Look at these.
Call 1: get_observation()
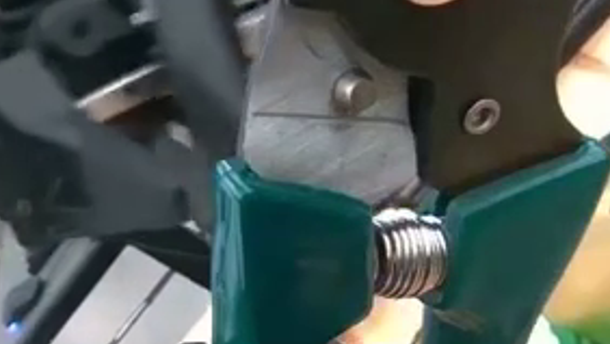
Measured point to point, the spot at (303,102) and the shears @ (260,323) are 3 centimeters apart.
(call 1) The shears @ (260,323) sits 9 centimeters from the camera.
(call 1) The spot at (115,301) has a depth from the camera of 327 centimeters.
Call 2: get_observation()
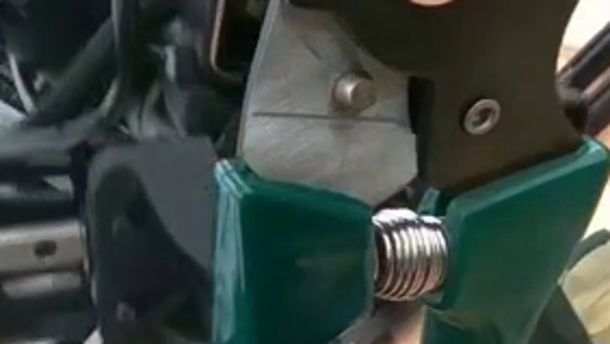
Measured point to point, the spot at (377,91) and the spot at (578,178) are 3 centimeters apart.
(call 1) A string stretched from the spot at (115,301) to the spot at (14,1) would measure 323 centimeters.
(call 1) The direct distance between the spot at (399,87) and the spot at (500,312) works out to 4 centimeters.
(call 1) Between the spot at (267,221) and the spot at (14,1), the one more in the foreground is the spot at (267,221).
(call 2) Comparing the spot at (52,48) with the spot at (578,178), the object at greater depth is the spot at (52,48).
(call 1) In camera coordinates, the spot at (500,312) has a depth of 10 centimeters.
